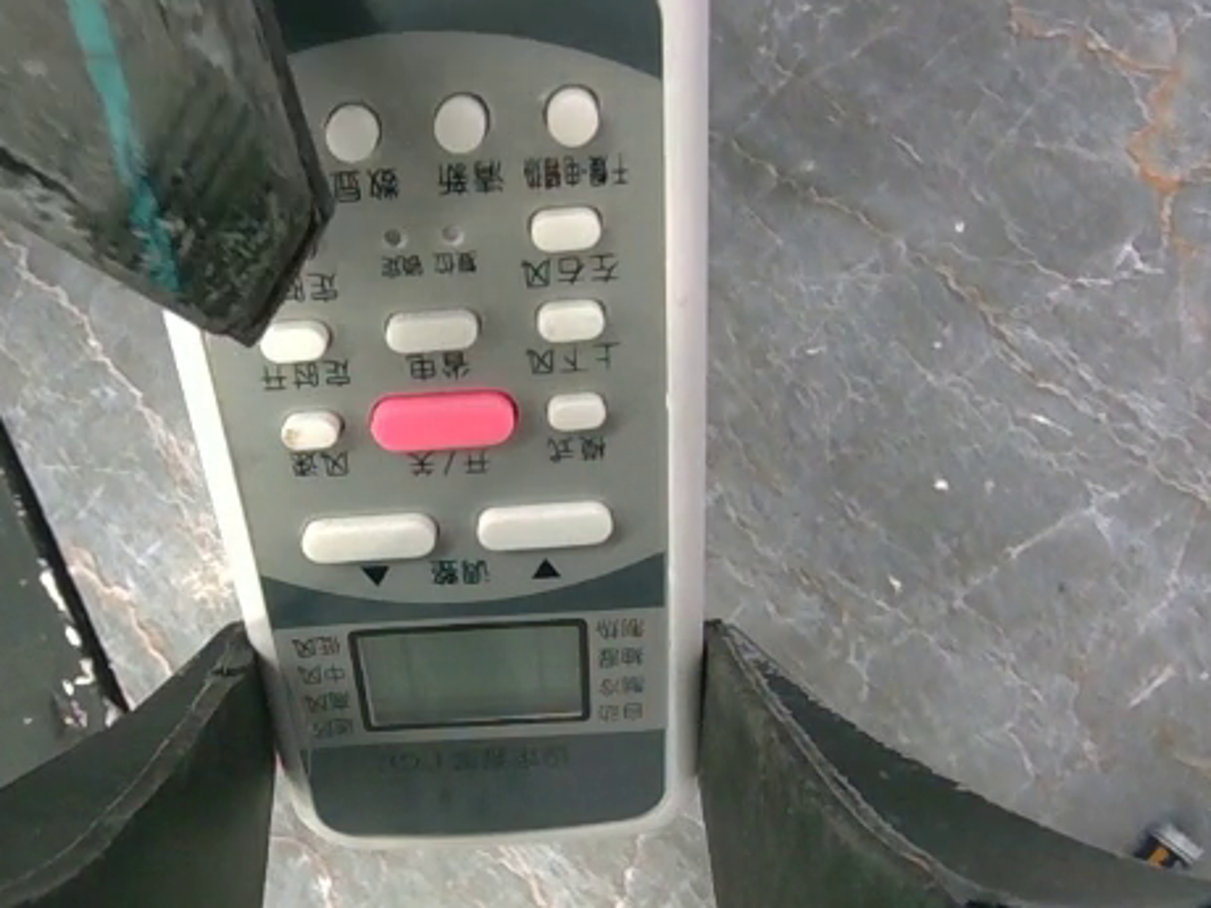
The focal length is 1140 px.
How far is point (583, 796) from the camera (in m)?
0.133
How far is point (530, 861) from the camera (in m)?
0.290
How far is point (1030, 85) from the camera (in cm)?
27.4
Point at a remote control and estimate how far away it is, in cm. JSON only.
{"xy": [448, 427], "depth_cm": 11.1}
